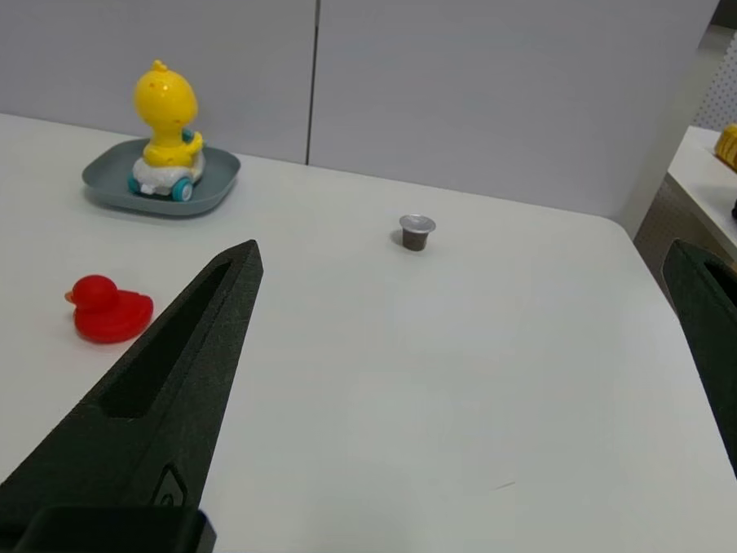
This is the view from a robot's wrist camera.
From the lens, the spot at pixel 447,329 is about 43.7 centimeters away.
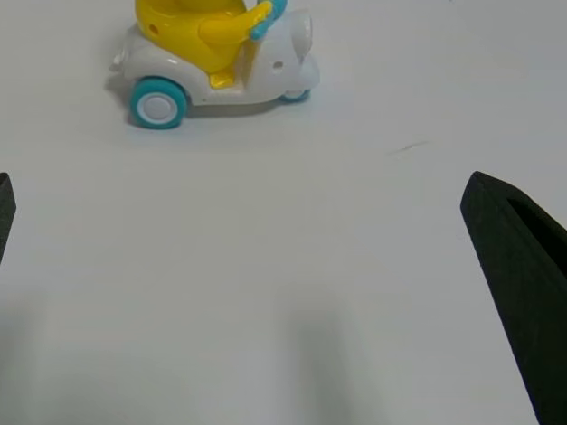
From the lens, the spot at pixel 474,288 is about 22.1 centimeters away.
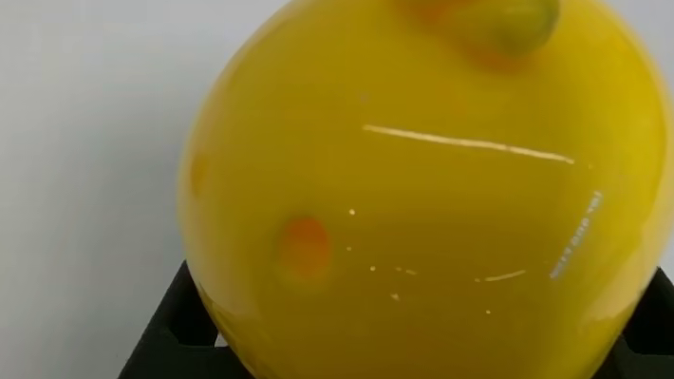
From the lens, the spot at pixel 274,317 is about 7.5 centimeters away.
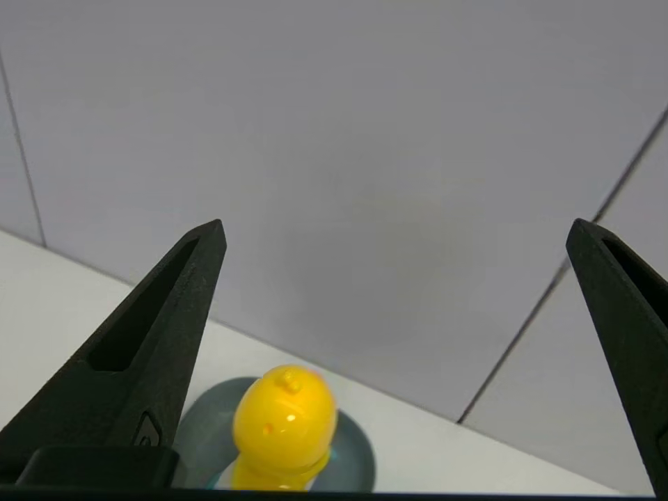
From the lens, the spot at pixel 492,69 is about 22.1 centimeters away.
